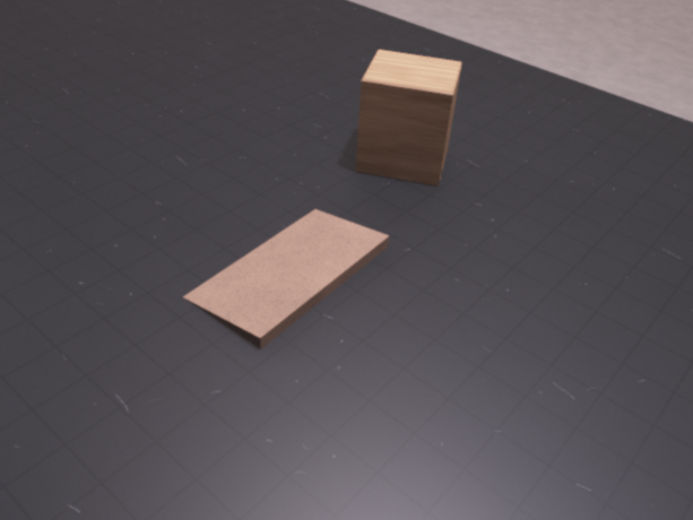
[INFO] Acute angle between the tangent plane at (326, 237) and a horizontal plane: 8°
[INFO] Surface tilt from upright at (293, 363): 90°
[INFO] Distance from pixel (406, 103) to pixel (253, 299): 18.5 centimetres
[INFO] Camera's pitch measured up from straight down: 50°
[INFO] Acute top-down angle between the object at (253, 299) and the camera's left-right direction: 52°
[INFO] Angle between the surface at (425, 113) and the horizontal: 90°
